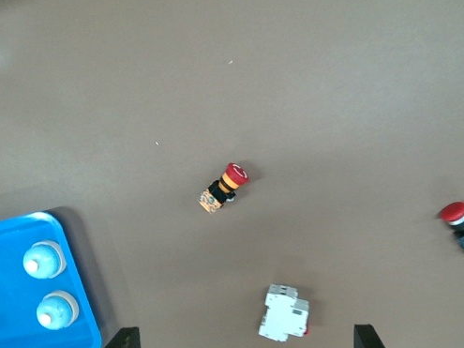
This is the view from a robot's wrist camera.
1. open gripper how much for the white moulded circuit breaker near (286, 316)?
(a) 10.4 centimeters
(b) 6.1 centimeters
b
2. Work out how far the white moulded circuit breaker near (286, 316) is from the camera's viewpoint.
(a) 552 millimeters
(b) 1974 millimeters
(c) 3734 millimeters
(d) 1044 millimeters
a
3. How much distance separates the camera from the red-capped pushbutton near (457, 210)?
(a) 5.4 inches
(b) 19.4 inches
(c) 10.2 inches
b
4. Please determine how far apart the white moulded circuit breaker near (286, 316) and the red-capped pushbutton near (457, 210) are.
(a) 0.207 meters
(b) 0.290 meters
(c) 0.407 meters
b
